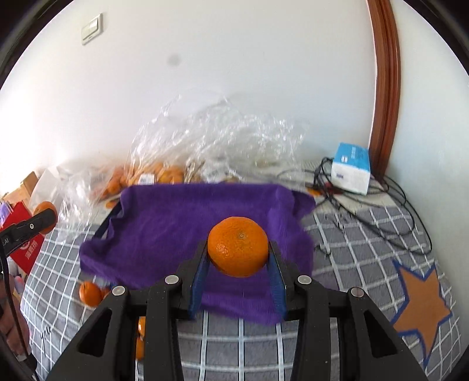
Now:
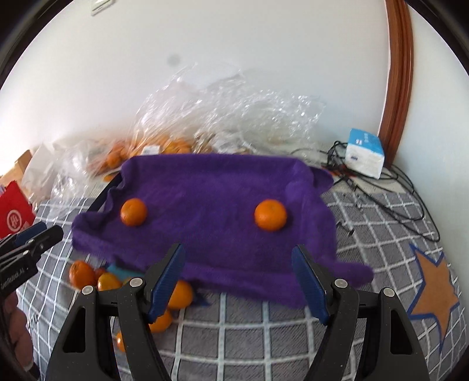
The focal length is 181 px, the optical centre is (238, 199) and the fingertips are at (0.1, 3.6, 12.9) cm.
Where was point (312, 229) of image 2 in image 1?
[286, 256]
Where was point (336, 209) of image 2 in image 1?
[315, 231]
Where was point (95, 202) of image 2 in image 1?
[98, 230]
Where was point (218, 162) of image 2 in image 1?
[206, 191]
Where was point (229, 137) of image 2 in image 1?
[217, 164]
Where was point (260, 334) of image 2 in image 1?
[236, 346]
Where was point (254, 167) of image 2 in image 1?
[239, 194]
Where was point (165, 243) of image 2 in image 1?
[159, 266]
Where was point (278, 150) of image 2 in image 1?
[263, 174]
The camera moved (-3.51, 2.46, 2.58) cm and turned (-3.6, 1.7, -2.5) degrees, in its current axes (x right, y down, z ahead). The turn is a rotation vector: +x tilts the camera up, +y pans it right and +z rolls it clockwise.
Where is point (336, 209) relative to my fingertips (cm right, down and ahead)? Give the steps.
Match in image 1: (315, 231)
Lens distortion: too large to triangulate
Depth by eye ≈ 24.2 cm
Right of the camera ≈ 14.6 cm
Down from the camera ≈ 1.4 cm
From the fingertips = (right, down, depth) - fingertips = (14.6, 1.4, 24.2) - (0.1, 3.6, 12.9) = (14.5, -2.2, 11.3) cm
If I closed now, would that point be between the fingertips? no
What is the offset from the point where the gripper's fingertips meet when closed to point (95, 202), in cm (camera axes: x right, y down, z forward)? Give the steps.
Match in image 1: (98, 230)
Lens distortion: too large to triangulate
Depth by eye ≈ 23.3 cm
Right of the camera ≈ -24.0 cm
Down from the camera ≈ 0.5 cm
From the fingertips = (right, down, depth) - fingertips = (-24.0, 0.5, 23.3) - (0.1, 3.6, 12.9) = (-24.1, -3.1, 10.4) cm
If I closed now, would that point be between the fingertips? no
